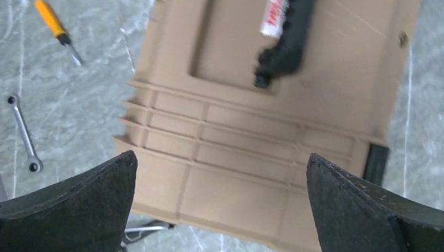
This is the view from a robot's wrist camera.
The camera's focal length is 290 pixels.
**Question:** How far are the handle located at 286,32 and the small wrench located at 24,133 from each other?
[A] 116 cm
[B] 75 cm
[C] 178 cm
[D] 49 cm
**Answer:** D

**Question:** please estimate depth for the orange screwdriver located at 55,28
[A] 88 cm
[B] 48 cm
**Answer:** B

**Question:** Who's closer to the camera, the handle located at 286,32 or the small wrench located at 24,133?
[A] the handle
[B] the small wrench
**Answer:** A

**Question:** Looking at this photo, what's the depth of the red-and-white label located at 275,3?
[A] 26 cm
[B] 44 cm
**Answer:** A

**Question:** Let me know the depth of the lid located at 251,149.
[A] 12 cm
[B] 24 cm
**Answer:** B

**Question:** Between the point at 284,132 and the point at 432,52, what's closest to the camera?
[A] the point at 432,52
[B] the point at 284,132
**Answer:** B

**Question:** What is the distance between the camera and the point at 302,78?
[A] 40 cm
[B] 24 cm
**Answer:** B

